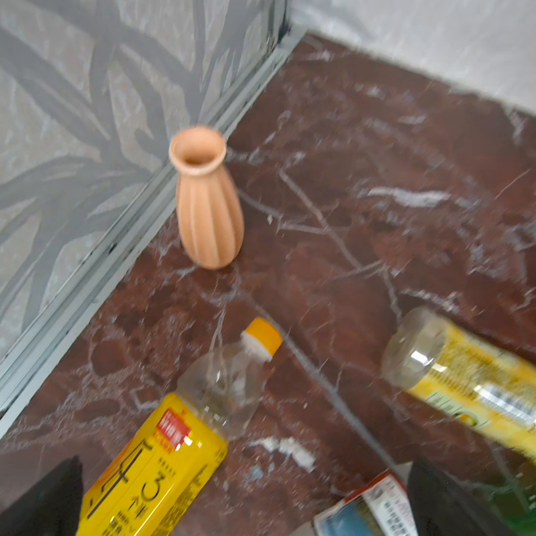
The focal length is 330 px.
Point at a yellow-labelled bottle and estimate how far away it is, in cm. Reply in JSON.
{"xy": [152, 482], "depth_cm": 21.4}
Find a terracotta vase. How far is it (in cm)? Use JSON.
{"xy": [208, 203], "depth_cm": 24.8}
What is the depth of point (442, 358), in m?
0.238
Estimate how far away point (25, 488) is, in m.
0.266
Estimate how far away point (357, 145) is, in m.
0.392
